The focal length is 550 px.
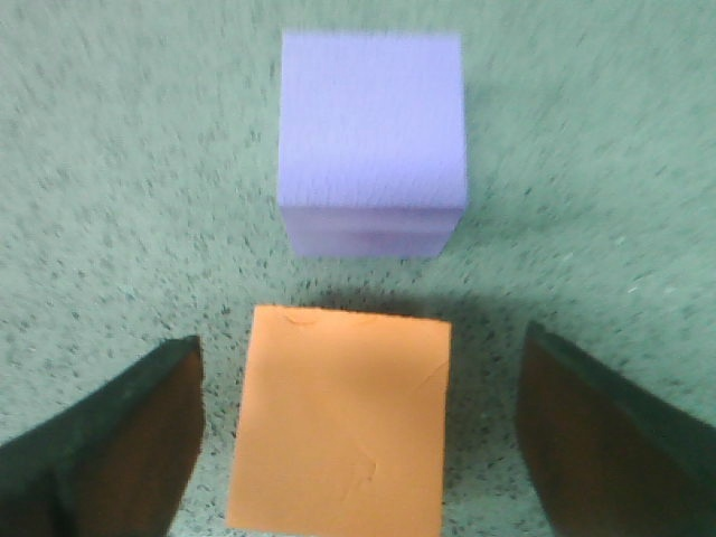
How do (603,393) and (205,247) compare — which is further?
(205,247)

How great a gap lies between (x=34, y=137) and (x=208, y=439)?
0.510 ft

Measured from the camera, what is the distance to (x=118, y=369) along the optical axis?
220 millimetres

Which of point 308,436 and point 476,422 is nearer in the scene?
point 308,436

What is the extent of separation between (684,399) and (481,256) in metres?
0.096

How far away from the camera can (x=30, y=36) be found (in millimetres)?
263

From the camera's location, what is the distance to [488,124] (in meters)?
0.253

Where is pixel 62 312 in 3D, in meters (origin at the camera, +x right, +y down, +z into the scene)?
(-0.121, 0.028, 0.226)

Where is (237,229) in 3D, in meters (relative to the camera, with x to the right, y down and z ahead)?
(-0.052, -0.006, 0.237)

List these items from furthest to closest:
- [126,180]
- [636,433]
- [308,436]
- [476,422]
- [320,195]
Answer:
[126,180] > [476,422] > [320,195] > [308,436] > [636,433]

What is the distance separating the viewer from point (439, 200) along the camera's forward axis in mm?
178

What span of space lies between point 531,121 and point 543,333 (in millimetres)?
170

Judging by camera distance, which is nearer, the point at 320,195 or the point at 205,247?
the point at 320,195

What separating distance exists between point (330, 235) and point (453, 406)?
0.273 ft

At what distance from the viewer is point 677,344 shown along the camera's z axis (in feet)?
0.737

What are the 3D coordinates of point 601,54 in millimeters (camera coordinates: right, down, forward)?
(115, -90, 264)

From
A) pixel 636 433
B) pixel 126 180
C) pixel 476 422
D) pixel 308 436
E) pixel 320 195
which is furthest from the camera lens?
pixel 126 180

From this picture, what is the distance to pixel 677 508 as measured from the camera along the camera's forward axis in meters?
0.067

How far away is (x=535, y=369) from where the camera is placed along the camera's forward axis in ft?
0.341

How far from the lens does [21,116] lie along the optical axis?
0.824 ft

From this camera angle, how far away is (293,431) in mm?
158

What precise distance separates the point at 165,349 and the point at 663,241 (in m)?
0.216

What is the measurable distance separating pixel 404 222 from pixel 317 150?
39 mm
